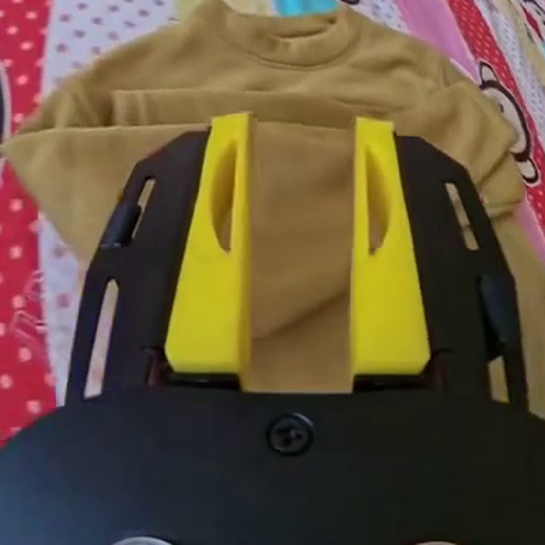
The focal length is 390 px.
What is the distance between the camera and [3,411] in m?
0.207

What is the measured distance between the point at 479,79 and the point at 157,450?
59.6 centimetres

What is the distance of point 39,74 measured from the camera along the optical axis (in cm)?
23.7

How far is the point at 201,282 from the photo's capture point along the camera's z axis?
3.17 inches

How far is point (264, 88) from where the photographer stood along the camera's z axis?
0.971 ft

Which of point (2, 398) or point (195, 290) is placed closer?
point (195, 290)

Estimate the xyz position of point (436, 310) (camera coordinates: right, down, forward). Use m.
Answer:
(0.031, 0.009, 0.075)

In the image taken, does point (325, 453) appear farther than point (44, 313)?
No

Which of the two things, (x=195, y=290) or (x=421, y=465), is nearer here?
(x=421, y=465)

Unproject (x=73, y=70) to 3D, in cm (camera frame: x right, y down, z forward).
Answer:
(-15.4, -13.7, 24.7)

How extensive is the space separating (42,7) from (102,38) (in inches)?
2.40

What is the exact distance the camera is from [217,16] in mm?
283

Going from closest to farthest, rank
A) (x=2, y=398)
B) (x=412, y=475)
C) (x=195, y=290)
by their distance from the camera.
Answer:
1. (x=412, y=475)
2. (x=195, y=290)
3. (x=2, y=398)

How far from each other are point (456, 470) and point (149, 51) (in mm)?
308

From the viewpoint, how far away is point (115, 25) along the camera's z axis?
0.264 metres

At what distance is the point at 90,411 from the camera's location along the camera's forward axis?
0.061m

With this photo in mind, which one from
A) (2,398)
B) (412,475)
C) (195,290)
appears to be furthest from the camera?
(2,398)

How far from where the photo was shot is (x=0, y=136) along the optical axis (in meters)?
0.225

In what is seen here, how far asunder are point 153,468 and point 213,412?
0.041ft

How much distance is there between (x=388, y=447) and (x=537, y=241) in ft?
1.652

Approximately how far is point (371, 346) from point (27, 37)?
0.320 meters

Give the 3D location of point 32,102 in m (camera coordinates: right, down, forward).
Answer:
(-0.174, -0.105, 0.234)

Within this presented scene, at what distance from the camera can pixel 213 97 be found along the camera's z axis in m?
0.274
